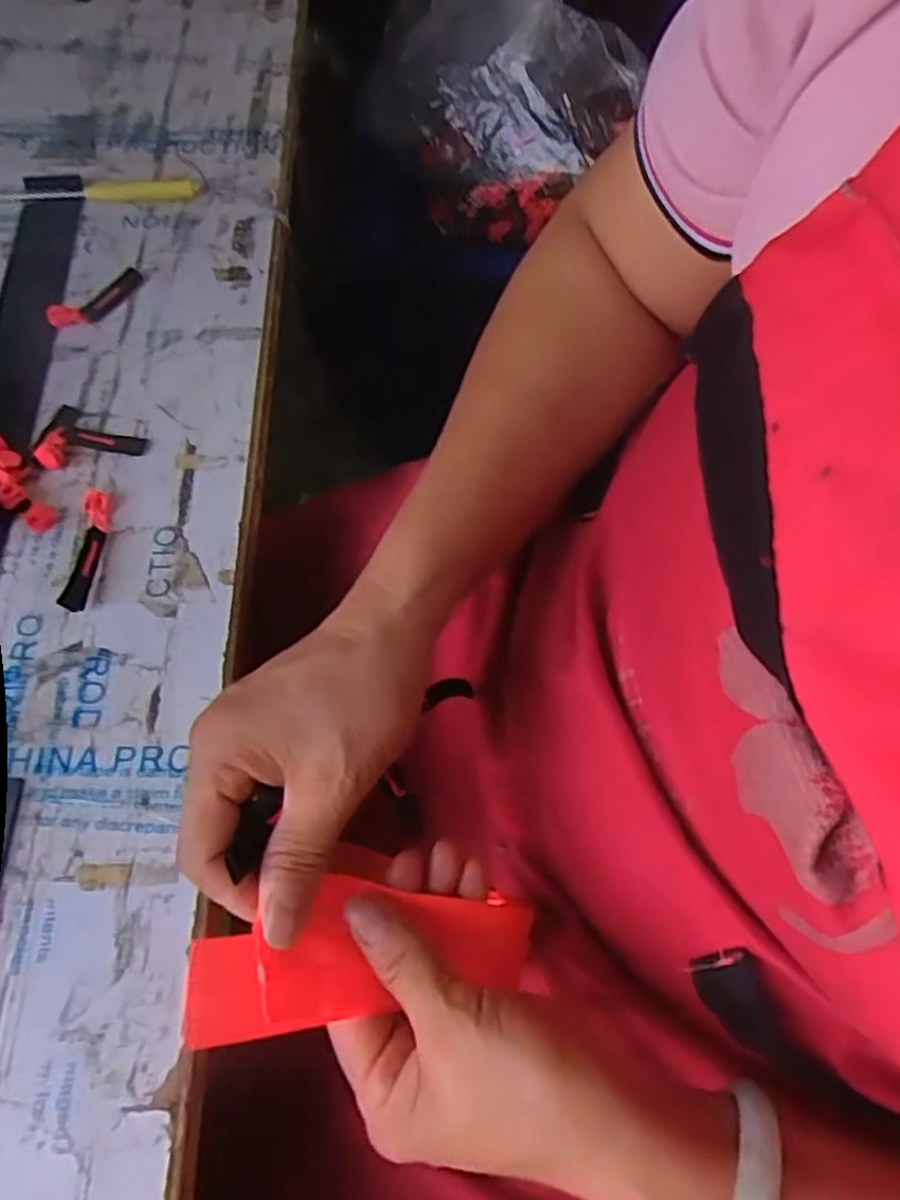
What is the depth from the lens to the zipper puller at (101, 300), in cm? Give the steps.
Opposite edges: (49, 325), (144, 279)
Actual size parallel to the image plane ≈ 6.6 cm
Apparent size = √((144 - 49)² + (325 - 279)²) = 106 px
Focal length ≈ 740 px
Distance from the camera = focal length × actual size / apparent size = 740 × 6.6 / 106 = 46.1 cm
